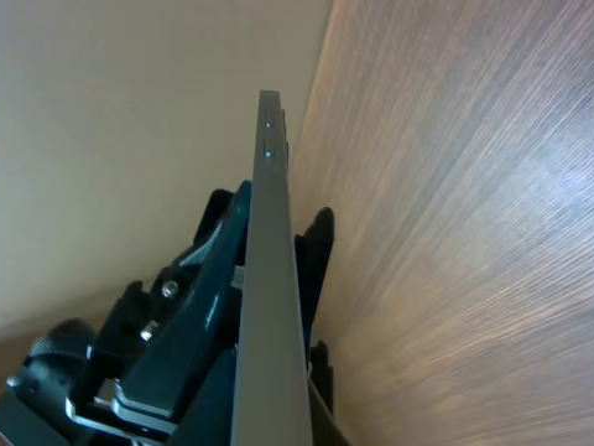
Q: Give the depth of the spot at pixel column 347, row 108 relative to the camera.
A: 19.7 inches
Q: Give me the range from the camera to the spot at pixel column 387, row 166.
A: 17.9 inches
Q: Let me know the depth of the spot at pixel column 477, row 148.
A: 13.3 inches
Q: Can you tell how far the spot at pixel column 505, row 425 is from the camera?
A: 15.6 inches
